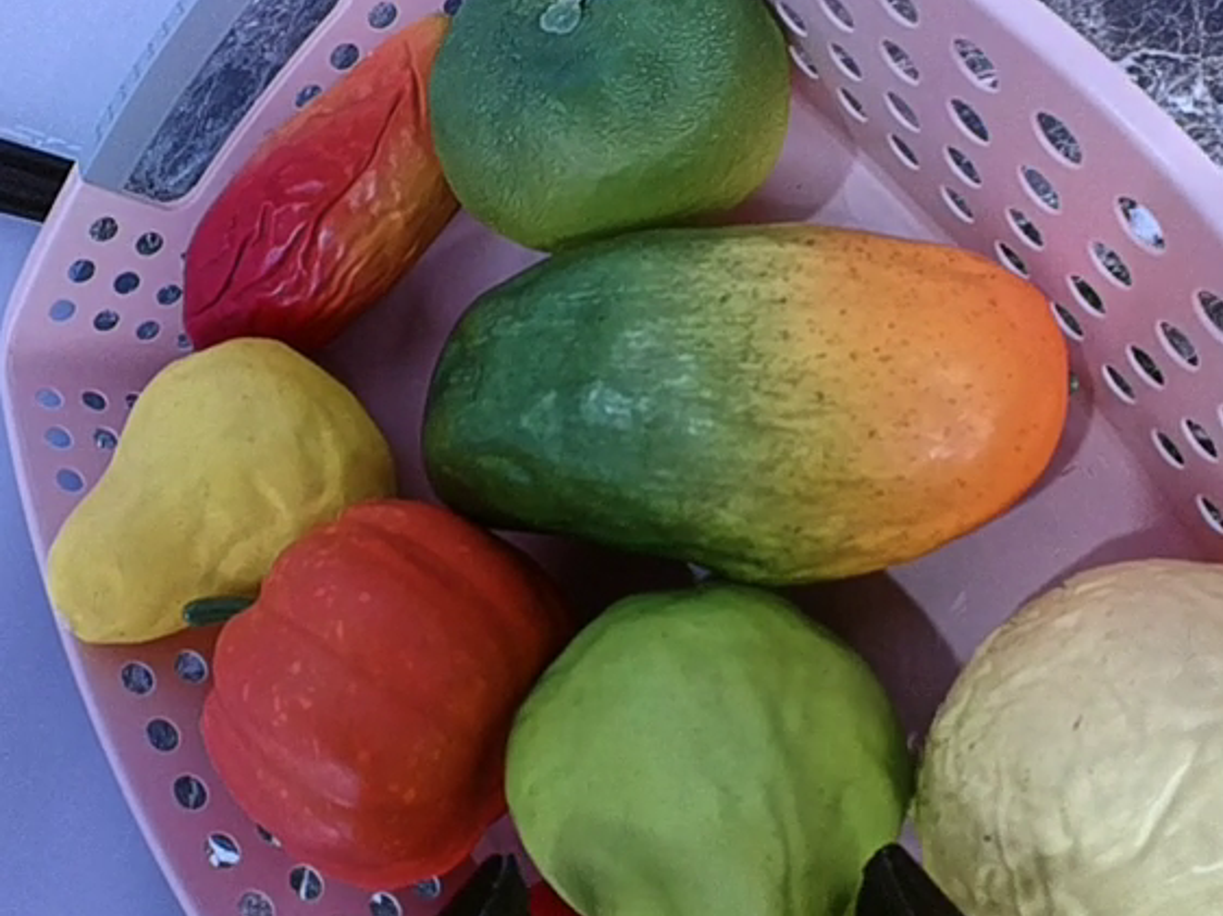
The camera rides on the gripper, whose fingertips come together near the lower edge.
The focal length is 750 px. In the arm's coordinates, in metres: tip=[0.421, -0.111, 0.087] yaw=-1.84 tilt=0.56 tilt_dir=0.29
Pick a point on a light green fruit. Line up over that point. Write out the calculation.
Light green fruit: pixel (708, 758)
Spot straight below the gripper: (695, 886)
Error right in the image: about 0.002 m
Error up in the image: about 0.018 m
Image right, in the arm's axes = (cos(yaw), sin(yaw)) = (cos(-1.84), sin(-1.84)) = (-0.266, -0.964)
Image up, in the arm's axes = (-sin(yaw), cos(yaw)) = (0.964, -0.266)
Move = error right * image right + error up * image up = 0.002 * (-0.266, -0.964) + 0.018 * (0.964, -0.266) = (0.017, -0.007) m
Target = tip + move = (0.421, -0.111) + (0.017, -0.007) = (0.438, -0.118) m
Length of the move = sqrt(0.017^2 + (-0.007)^2) = 0.018 m
Lined up to begin with (within 0.02 m)? 0.018 < 0.02, so yes
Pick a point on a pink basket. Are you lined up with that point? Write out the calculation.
Pink basket: pixel (960, 118)
Spot straight below the gripper: (695, 886)
Error right in the image: about 0.040 m
Error up in the image: about 0.110 m
Image right, in the arm's axes = (cos(yaw), sin(yaw)) = (cos(-1.84), sin(-1.84)) = (-0.266, -0.964)
Image up, in the arm's axes = (-sin(yaw), cos(yaw)) = (0.964, -0.266)
Move = error right * image right + error up * image up = 0.040 * (-0.266, -0.964) + 0.110 * (0.964, -0.266) = (0.095, -0.068) m
Target = tip + move = (0.421, -0.111) + (0.095, -0.068) = (0.516, -0.179) m
Length of the move = sqrt(0.095^2 + (-0.068)^2) = 0.117 m
Lined up (within 0.02 m)? 0.117 >= 0.02, so no
